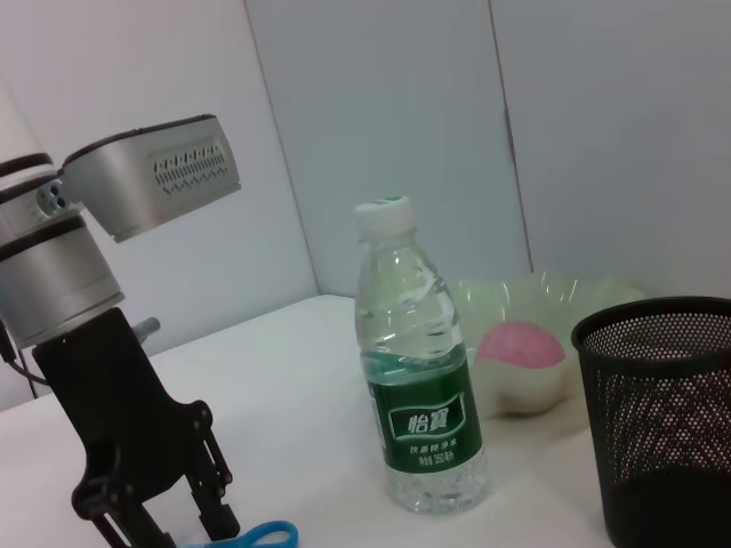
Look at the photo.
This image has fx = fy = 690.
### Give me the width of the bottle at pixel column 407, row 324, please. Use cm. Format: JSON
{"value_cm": 5.6}

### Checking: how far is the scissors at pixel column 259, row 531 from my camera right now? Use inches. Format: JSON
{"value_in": 15.8}

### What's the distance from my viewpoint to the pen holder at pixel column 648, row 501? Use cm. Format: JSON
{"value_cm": 30.7}

